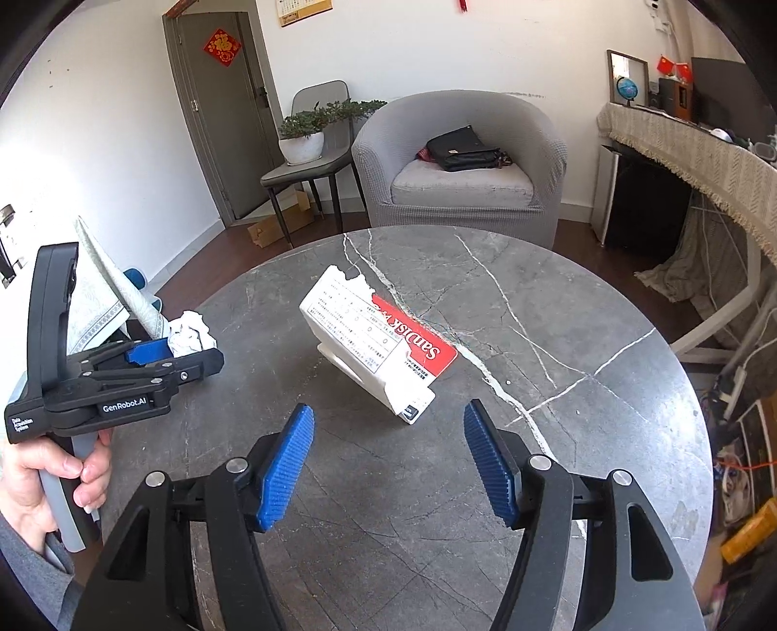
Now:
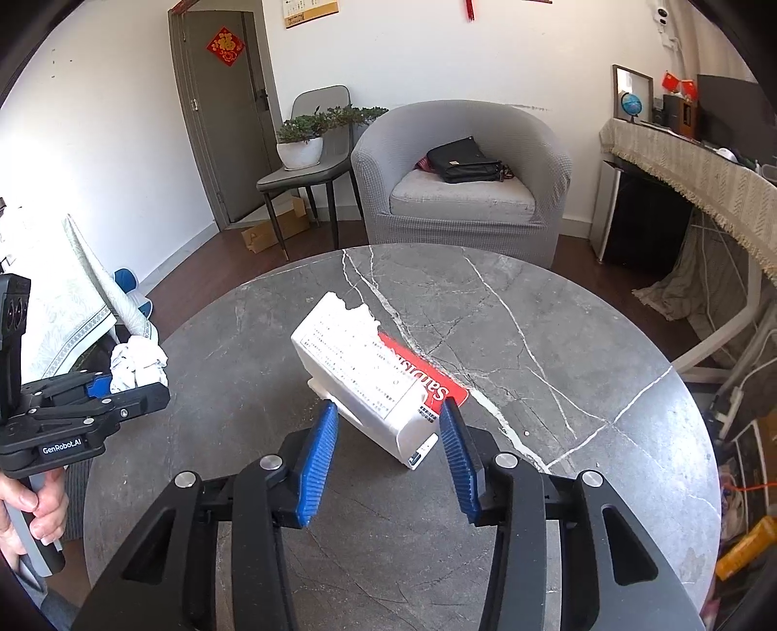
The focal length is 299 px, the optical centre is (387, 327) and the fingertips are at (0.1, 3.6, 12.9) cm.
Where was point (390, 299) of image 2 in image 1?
[386, 273]
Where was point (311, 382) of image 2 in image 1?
[320, 346]
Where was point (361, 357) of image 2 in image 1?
[357, 321]
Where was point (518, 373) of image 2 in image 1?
[501, 332]
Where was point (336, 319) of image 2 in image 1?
[337, 288]
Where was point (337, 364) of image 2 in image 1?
[337, 327]
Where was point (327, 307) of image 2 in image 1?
[329, 279]
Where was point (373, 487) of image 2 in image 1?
[369, 430]
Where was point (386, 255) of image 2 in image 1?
[384, 236]
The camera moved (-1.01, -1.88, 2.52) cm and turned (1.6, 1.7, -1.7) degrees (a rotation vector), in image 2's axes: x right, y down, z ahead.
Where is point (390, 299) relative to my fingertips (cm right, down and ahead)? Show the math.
Same point in image 1: (386, 273)
Lens distortion: small
With the camera's turn undone = (386, 273) rotated by (-1.6, -1.7, 1.7) degrees = (379, 281)
Parallax in y = 281 - 299 = -18 px
Pixels from centre = 281 - 327 = -46 px
Depth = (focal length · move down - pixels from centre · move ahead) / parallax = (299 · (-1.88) - (-46) · 2.52) / (-18) = (-562.12 - (-115.92)) / (-18) = -446.2 / (-18) = 24.8 cm
Right of the camera = (x - centre x) · depth / focal length = (390 - 387) · 24.8 / 299 = 0.2 cm
Down from the camera = (y - centre y) · depth / focal length = (299 - 327) · 24.8 / 299 = -2.3 cm
From the fingertips = (right, down, depth) - fingertips = (0.2, -2.3, 24.8) - (0.1, 3.6, 12.9) = (0.1, -5.9, 11.9) cm
Would the fingertips close on that exact spot? no
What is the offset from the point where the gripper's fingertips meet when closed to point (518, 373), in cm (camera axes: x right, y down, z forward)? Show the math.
Same point in image 1: (501, 332)
Lens distortion: too large to triangulate
Depth ≈ 17.8 cm
Right of the camera ≈ 8.4 cm
Down from the camera ≈ 3.0 cm
From the fingertips = (right, down, depth) - fingertips = (8.4, 3.0, 17.8) - (0.1, 3.6, 12.9) = (8.3, -0.6, 4.9) cm
Would the fingertips close on that exact spot? no
